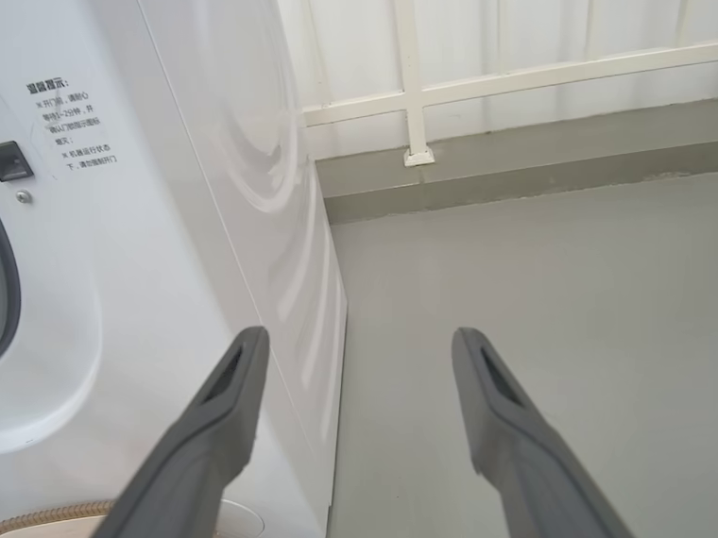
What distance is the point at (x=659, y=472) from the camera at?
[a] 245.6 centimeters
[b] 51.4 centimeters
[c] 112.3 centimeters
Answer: [b]
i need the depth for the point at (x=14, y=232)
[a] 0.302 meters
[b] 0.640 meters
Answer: [a]
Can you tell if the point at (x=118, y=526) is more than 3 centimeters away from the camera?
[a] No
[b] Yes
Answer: [b]
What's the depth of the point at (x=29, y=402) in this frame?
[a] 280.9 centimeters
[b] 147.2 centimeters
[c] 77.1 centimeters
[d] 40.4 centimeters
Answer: [d]
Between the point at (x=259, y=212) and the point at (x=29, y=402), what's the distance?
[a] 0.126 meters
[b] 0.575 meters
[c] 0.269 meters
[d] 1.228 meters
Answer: [c]
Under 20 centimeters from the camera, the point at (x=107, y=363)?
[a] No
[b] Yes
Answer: [a]
